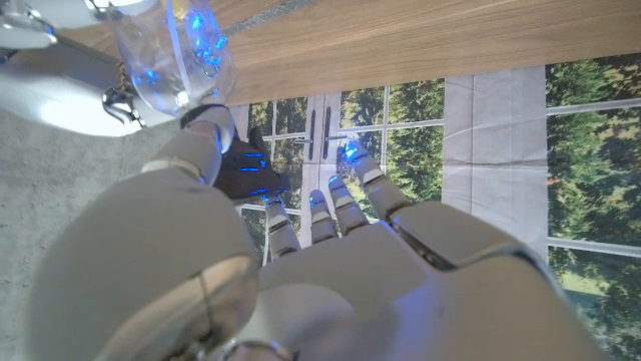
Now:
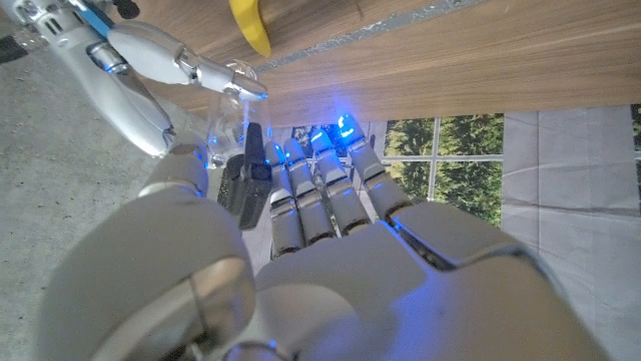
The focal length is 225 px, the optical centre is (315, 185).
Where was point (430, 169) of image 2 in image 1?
[382, 138]
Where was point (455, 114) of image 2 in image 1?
[402, 82]
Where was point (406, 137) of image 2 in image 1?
[359, 108]
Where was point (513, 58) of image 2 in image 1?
[443, 25]
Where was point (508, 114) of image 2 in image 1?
[448, 79]
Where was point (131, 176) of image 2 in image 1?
[74, 174]
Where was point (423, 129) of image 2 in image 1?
[374, 99]
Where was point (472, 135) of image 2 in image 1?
[417, 102]
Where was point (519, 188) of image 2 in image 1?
[457, 149]
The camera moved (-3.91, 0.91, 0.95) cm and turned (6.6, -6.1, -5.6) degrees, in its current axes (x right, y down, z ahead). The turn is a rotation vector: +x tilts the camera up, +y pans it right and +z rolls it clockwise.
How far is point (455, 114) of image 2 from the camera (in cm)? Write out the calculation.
Same point in image 1: (402, 82)
Lens distortion: small, but non-square pixels can throw off triangulation
Estimated depth ≈ 47.8 cm
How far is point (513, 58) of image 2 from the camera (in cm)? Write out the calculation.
Same point in image 1: (443, 25)
Lens distortion: small, but non-square pixels can throw off triangulation
Estimated depth ≈ 31.8 cm
